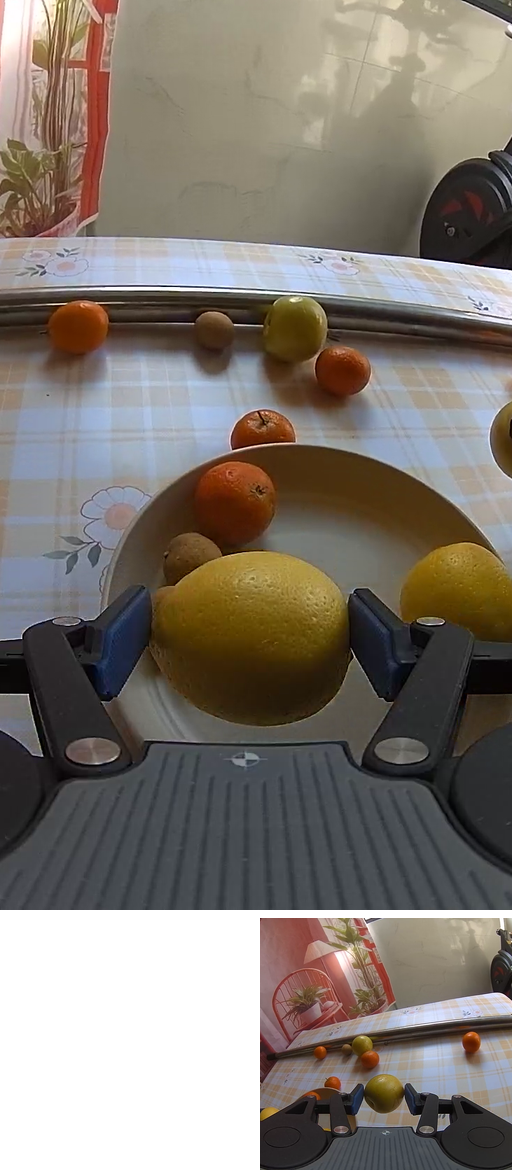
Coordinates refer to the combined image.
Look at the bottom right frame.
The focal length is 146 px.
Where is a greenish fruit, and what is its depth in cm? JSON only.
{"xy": [384, 1093], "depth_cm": 12.9}
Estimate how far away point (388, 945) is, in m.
1.021
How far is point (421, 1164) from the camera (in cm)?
3.8
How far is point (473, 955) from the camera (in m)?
0.900
